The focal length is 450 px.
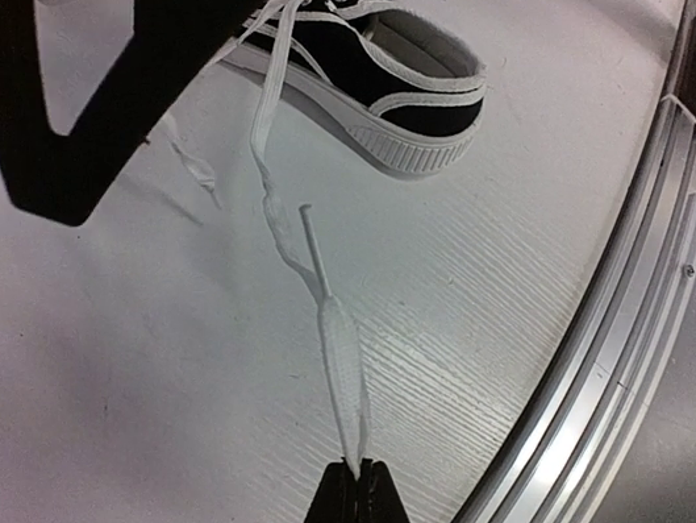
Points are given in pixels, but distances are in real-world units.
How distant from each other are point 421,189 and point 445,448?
0.548 feet

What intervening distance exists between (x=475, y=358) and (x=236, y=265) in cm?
15.9

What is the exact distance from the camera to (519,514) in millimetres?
246

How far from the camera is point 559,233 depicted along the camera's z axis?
11.89 inches

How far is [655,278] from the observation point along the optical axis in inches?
11.73

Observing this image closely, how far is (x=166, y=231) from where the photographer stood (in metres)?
0.253

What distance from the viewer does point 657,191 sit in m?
0.320

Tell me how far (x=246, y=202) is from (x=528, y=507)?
26.7cm

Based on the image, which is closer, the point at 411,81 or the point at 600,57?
the point at 411,81

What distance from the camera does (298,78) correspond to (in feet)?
0.846

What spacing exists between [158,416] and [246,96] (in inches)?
8.16

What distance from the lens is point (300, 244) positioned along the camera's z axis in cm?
26.7

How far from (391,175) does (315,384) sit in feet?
0.454

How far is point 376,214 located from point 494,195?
0.086m

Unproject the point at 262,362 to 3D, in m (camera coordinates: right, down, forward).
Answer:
(-0.049, 0.058, 0.250)

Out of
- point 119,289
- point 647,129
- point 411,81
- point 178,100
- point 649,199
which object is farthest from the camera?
point 647,129

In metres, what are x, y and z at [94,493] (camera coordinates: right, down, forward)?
(-0.153, 0.139, 0.216)

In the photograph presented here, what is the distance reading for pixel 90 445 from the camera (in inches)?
8.70

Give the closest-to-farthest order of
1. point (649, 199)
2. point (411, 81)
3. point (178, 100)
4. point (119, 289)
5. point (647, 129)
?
point (411, 81) < point (119, 289) < point (178, 100) < point (649, 199) < point (647, 129)

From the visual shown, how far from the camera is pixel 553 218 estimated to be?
303 mm

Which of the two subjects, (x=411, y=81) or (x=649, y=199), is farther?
(x=649, y=199)

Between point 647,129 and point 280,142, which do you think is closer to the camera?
point 280,142

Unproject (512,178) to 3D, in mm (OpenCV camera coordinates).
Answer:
(118, -59, 303)
